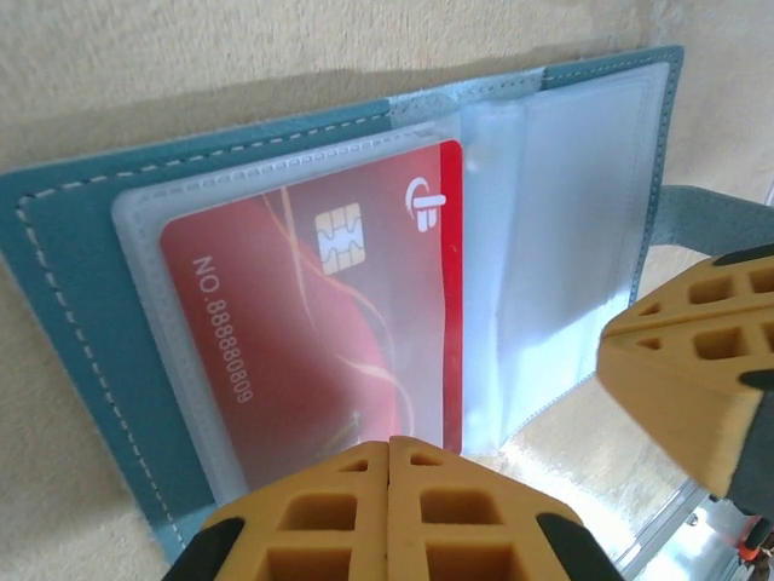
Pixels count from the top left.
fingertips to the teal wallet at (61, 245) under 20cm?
Yes.
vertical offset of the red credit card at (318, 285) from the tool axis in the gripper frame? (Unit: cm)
Go 3.4cm up.
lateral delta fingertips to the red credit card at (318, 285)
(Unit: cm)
Approximately 1.2cm left.
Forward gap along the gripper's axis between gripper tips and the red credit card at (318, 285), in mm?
8mm in the pointing direction.
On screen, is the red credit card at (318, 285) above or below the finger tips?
The red credit card at (318, 285) appears above the finger tips in the image.
